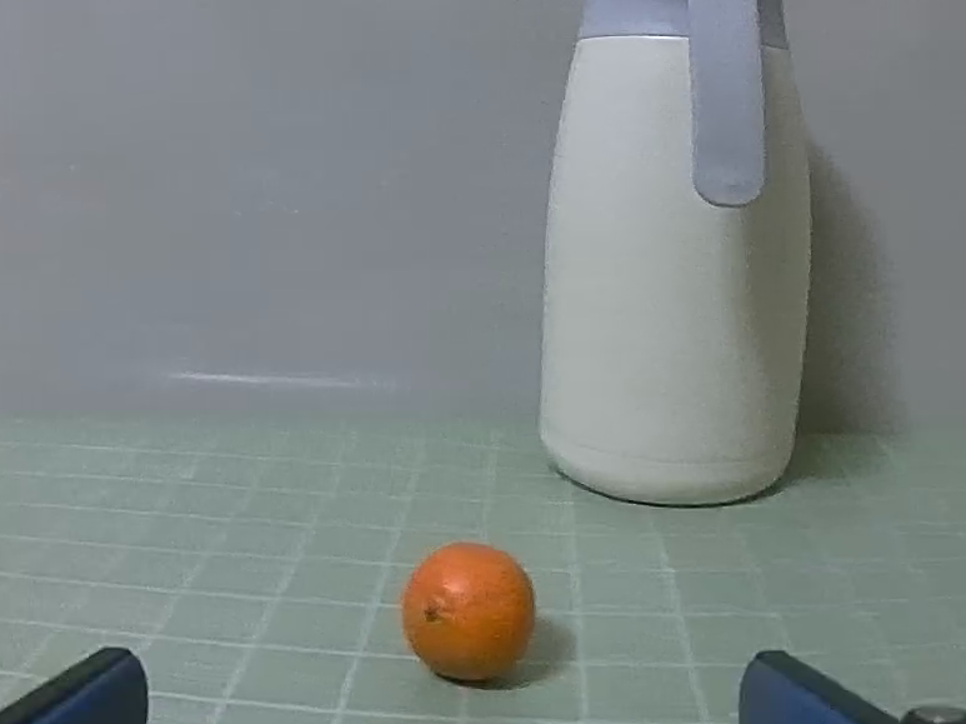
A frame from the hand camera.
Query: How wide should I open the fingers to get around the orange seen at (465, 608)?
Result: 1.6 inches
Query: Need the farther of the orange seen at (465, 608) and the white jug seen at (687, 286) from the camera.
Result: the white jug
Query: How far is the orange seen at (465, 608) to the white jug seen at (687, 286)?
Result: 7.4 inches
